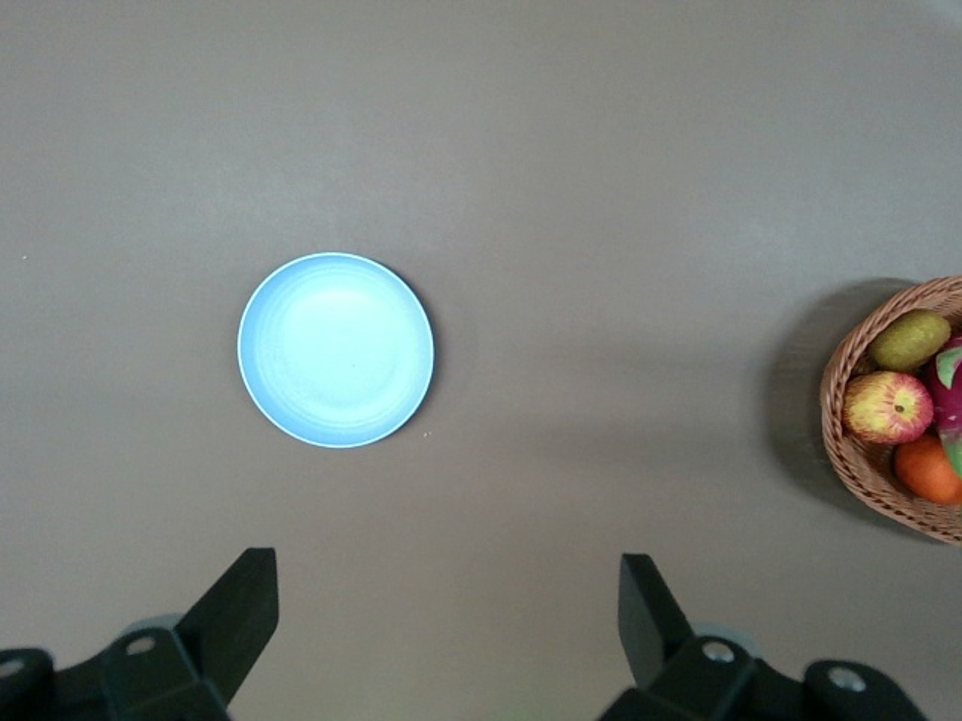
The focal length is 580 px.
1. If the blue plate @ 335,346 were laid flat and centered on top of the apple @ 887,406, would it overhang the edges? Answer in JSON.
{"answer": "yes"}
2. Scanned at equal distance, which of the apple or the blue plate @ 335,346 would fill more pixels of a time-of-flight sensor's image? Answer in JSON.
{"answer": "the blue plate"}
